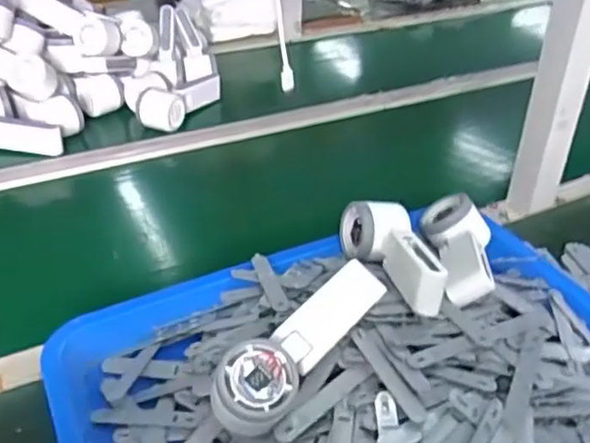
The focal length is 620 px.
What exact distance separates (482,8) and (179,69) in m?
0.953

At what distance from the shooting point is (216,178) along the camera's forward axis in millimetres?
2007

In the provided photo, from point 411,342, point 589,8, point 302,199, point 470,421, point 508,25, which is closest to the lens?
point 470,421

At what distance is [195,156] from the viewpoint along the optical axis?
1969 millimetres

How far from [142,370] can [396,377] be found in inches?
8.47

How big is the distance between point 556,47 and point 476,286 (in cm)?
29.1

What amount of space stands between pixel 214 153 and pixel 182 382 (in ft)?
4.926

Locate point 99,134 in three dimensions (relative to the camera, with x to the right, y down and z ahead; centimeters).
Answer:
(-31.4, -13.9, 99.2)

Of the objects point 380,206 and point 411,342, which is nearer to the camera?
point 411,342

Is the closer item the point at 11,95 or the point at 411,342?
the point at 411,342

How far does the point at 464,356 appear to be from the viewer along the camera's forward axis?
486mm

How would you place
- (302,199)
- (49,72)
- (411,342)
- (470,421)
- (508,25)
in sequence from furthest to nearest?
1. (302,199)
2. (508,25)
3. (49,72)
4. (411,342)
5. (470,421)

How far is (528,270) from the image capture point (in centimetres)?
63.2

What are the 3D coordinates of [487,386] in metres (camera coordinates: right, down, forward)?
(0.148, 0.127, 0.474)

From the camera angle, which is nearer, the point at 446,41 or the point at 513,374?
the point at 513,374

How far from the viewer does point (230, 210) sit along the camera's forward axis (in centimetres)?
205.4

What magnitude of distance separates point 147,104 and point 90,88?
0.128 meters

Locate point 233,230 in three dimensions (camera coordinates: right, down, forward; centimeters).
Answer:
(-20.7, 3.0, 207.9)

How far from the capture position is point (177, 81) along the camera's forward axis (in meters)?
1.043

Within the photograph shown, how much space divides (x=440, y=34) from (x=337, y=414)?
143.0 cm

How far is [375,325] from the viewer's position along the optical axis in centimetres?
50.7

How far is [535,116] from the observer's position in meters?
0.708

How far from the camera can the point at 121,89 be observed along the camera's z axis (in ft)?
3.298
